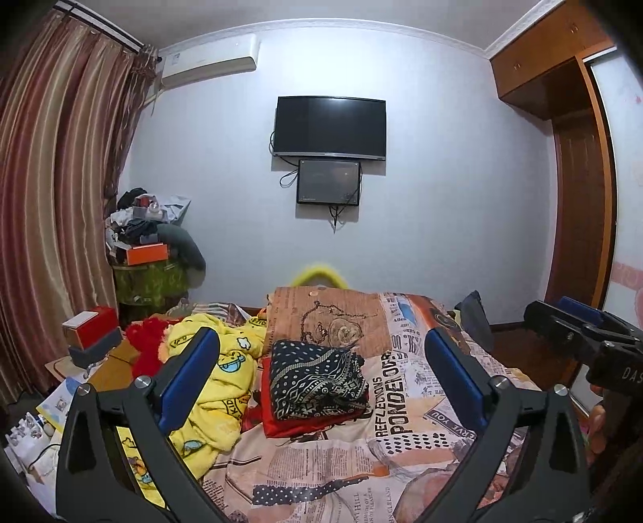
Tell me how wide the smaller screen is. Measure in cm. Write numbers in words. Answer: thirty-eight centimetres
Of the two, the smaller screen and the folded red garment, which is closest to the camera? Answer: the folded red garment
